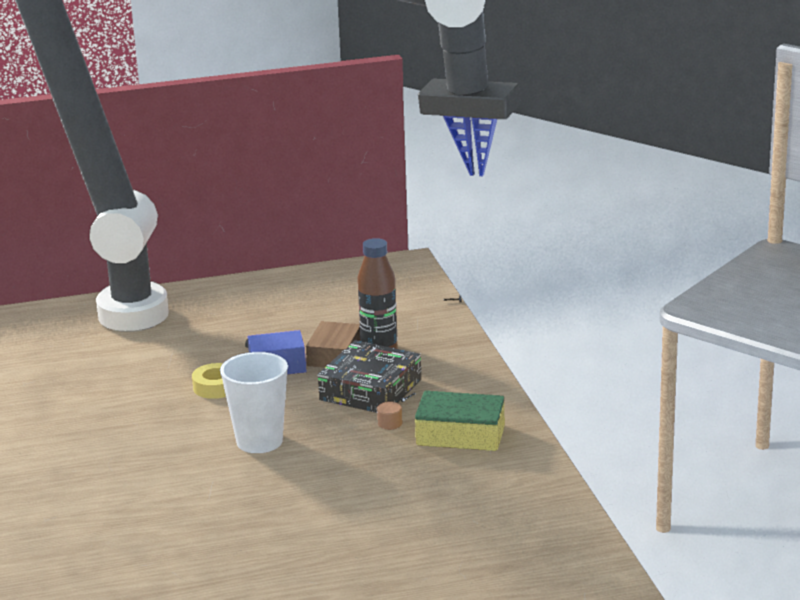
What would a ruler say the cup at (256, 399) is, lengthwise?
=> 0.4 feet
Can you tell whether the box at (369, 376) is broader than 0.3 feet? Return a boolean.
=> true
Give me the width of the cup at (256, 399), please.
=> 0.2 feet
